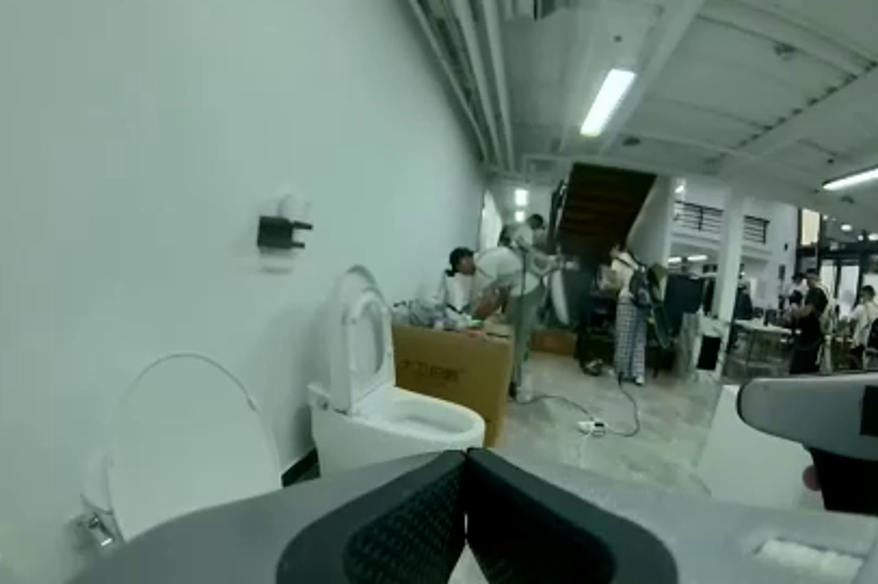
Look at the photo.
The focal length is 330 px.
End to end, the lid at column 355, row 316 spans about 0.53 m.
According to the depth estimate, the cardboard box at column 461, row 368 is 1.75 m from the camera.
